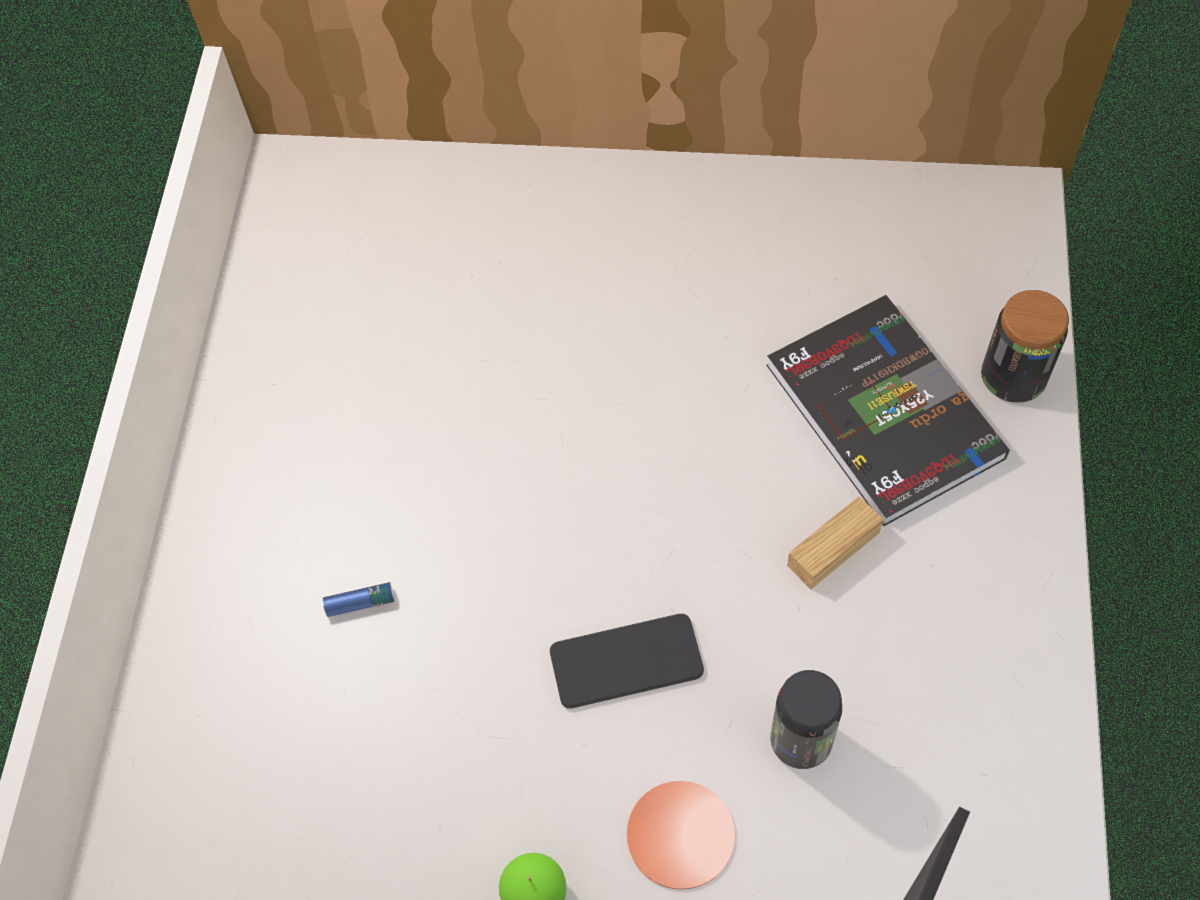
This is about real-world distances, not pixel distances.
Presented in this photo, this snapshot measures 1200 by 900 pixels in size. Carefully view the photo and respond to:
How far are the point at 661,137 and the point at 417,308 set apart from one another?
1.166 ft

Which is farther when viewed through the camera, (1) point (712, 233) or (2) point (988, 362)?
(1) point (712, 233)

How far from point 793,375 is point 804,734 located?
0.435 metres

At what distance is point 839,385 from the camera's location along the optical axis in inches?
64.75

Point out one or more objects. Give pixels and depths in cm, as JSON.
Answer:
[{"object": "battery", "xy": [358, 599], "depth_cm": 155.1}]

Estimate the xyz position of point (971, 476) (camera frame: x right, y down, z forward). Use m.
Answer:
(0.389, 0.028, 1.608)

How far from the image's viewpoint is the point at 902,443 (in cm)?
160.8

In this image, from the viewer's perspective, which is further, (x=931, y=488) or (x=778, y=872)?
(x=931, y=488)

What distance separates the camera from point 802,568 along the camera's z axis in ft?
5.046

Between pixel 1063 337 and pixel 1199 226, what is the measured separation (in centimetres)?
140.2

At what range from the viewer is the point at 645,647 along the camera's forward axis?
1526 millimetres

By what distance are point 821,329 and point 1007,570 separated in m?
0.330

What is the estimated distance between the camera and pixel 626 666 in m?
1.518

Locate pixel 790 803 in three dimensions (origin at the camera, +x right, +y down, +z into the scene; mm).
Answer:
(180, 335, 1454)

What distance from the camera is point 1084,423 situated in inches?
102.64

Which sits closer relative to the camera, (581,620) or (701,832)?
(701,832)

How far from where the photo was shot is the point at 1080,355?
2.671 meters

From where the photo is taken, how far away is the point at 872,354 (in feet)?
5.450
